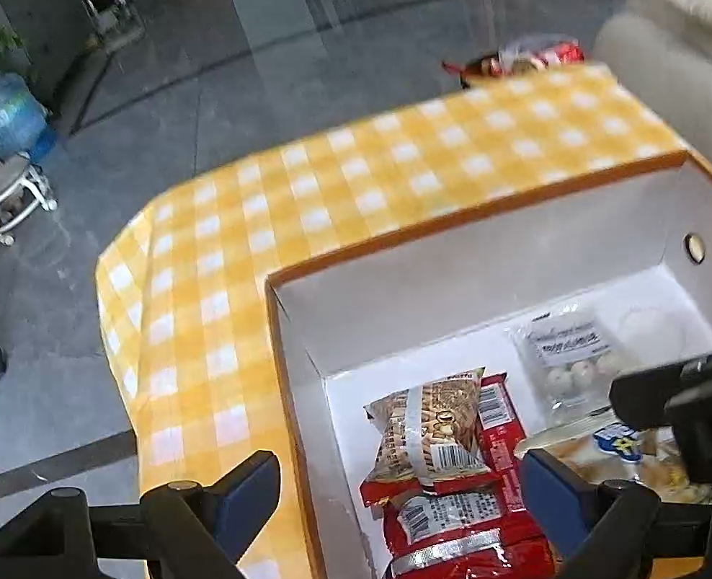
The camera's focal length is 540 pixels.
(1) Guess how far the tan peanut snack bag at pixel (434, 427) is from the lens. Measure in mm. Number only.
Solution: 287
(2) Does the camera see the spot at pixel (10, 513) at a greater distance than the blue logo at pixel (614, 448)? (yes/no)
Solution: Yes
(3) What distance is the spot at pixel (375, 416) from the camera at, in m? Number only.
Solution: 0.318
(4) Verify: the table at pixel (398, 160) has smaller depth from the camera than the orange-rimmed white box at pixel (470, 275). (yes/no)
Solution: No
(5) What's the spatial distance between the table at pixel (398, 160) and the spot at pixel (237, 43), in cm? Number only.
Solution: 199.1
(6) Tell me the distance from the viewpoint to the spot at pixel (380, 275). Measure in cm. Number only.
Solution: 33.6
